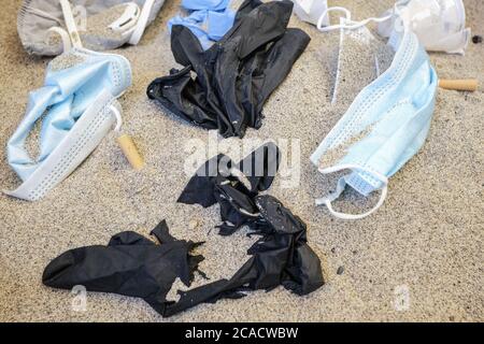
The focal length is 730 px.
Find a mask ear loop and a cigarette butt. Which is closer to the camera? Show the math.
Mask ear loop: at (342, 188), depth ≈ 56.4 cm
Cigarette butt: at (459, 84), depth ≈ 63.8 cm
Comparison: 56.4 < 63.8
Answer: mask ear loop
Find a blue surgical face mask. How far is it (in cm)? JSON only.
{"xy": [382, 125], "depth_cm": 57.3}
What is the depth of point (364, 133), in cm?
57.1
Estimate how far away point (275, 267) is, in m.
0.525
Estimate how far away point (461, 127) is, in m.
0.609
